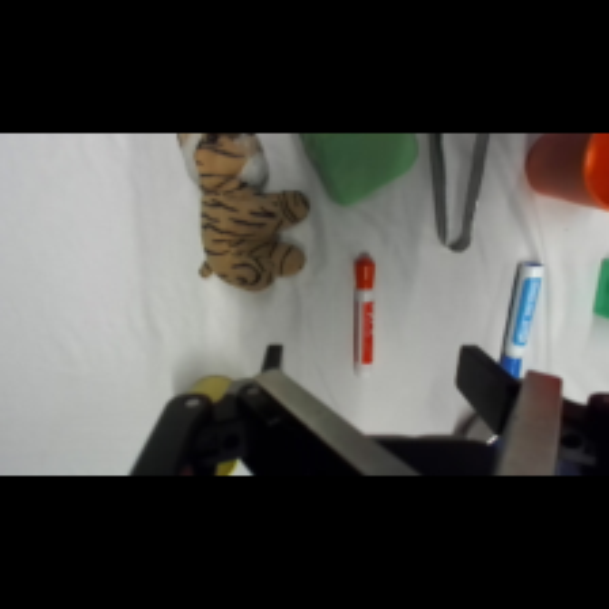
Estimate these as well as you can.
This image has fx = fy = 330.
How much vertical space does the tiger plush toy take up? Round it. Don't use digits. seven centimetres
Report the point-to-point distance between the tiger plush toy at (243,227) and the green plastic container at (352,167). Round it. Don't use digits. ten centimetres
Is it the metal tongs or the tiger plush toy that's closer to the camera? the tiger plush toy
